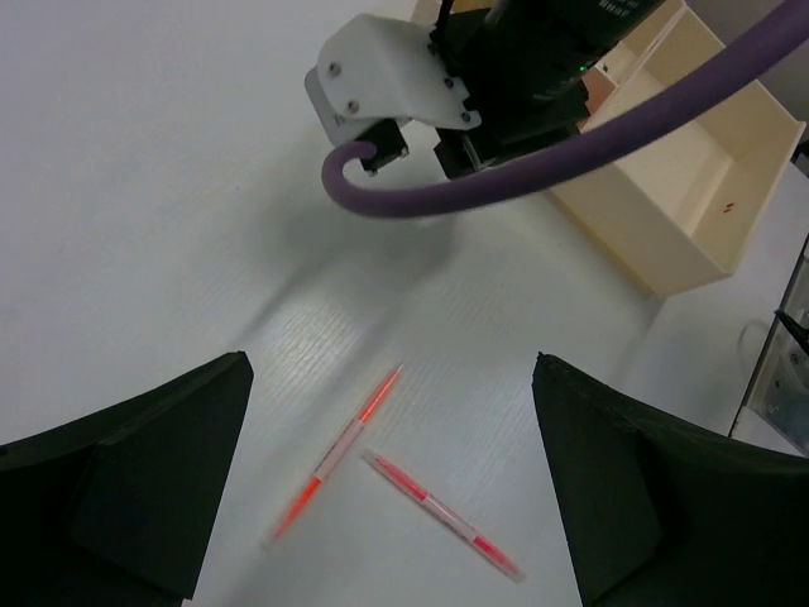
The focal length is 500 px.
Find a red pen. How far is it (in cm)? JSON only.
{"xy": [335, 455], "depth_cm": 34.7}
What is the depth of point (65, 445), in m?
0.080
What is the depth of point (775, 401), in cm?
47.9
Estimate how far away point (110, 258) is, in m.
0.334
